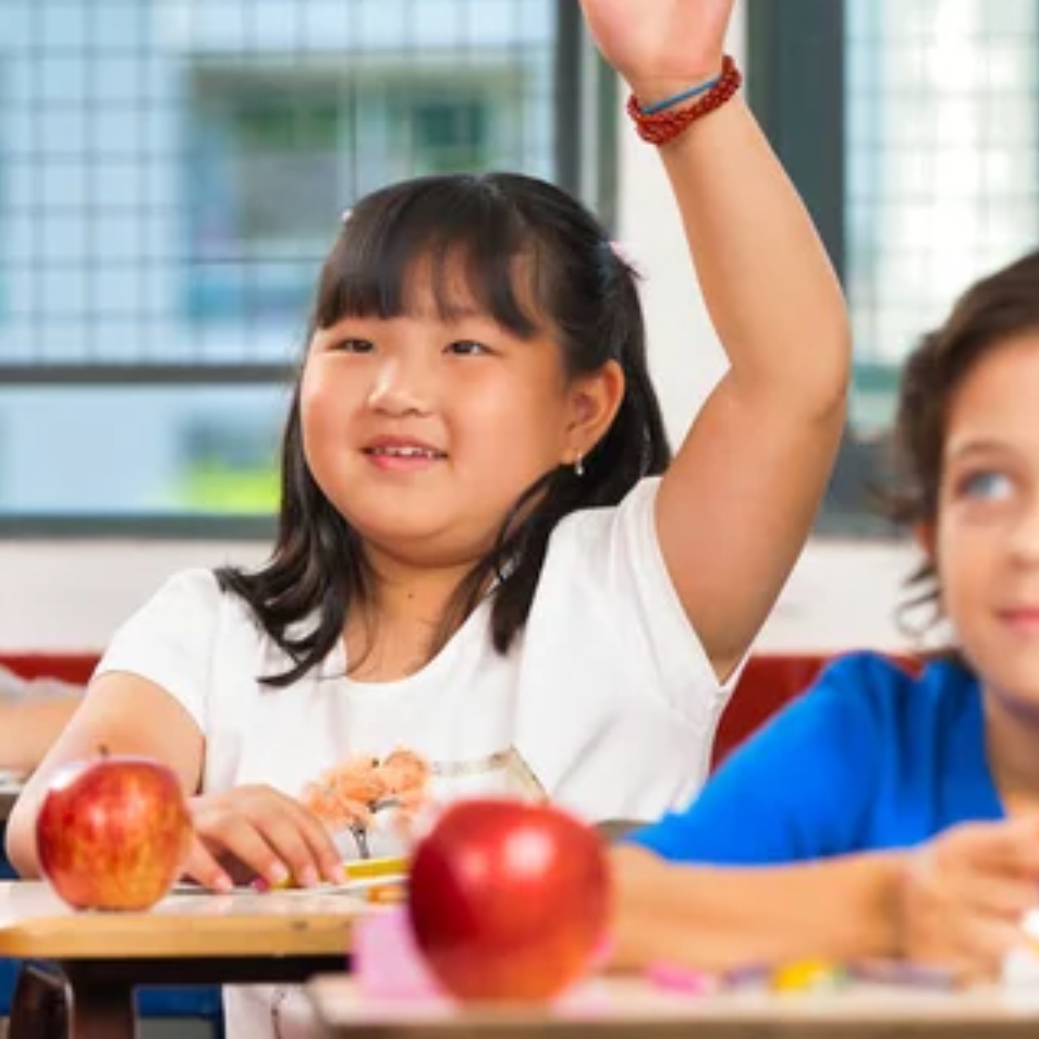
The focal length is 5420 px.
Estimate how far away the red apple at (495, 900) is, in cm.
231.3
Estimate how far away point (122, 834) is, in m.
2.729
